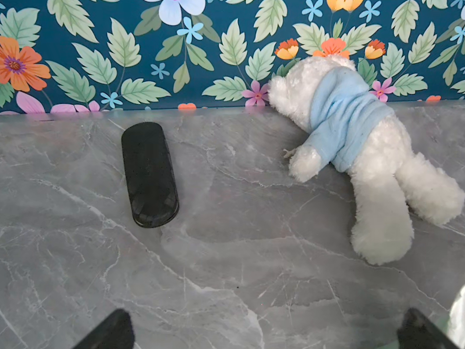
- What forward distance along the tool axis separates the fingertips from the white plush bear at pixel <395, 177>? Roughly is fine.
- 30 centimetres
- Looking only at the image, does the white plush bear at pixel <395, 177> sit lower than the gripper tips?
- no
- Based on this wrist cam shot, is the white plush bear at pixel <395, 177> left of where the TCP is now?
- no
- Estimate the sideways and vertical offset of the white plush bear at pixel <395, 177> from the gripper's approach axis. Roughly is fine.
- 18 centimetres to the right / 13 centimetres down
